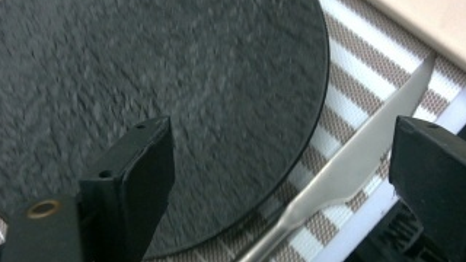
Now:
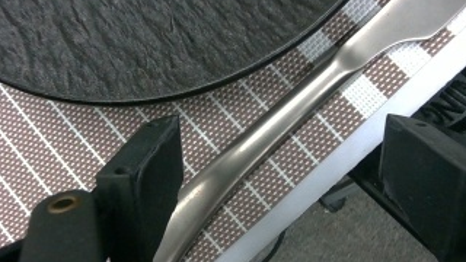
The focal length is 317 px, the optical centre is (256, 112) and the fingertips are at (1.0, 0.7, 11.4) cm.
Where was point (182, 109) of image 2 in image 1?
out of view
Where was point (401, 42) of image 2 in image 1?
[330, 202]
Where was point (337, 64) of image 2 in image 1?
[284, 220]
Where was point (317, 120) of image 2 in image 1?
out of view
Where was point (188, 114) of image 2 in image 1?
out of view
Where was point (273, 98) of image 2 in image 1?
[240, 250]
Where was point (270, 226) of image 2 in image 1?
out of view
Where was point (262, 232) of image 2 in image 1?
out of view
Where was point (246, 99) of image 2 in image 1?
[223, 253]
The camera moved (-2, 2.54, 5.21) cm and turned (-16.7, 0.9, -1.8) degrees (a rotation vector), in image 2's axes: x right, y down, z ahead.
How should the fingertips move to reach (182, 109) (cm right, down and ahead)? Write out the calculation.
Match in image 1: out of view, so can't triangulate
Depth by eye: about 12.7 cm
Right of the camera = (x - centre x) * depth / focal length = (182 - 256) * 12.7 / 317 = -3.0 cm
Down from the camera = (y - centre y) * depth / focal length = (109 - 112) * 12.7 / 317 = -0.1 cm
From the fingertips = (right, down, depth) - fingertips = (-3.0, -0.1, 12.7) - (1.0, 0.7, 11.4) = (-4.0, -0.8, 1.3) cm
Between the fingers? no
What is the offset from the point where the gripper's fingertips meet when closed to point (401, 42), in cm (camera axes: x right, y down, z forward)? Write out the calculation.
Match in image 1: (330, 202)
Lens distortion: small
Corrected for the turn = (330, 202) rotated by (16.7, -0.9, 1.8) degrees = (321, 109)
Disparity in x = 321 - 401 = -80 px
Pixels from centre = 321 - 256 = 65 px
Depth = (focal length * move right - pixels from centre * move ahead) / disparity = (317 * (-2) - 65 * 5.21) / (-80) = (-634 - 338.65) / (-80) = -972.65 / (-80) = 12.2 cm
Right of the camera = (x - centre x) * depth / focal length = (401 - 256) * 12.2 / 317 = 5.6 cm
Down from the camera = (y - centre y) * depth / focal length = (42 - 112) * 12.2 / 317 = -2.7 cm
From the fingertips = (right, down, depth) - fingertips = (5.6, -2.7, 12.2) - (1.0, 0.7, 11.4) = (4.6, -3.4, 0.8) cm
Between the fingers? no
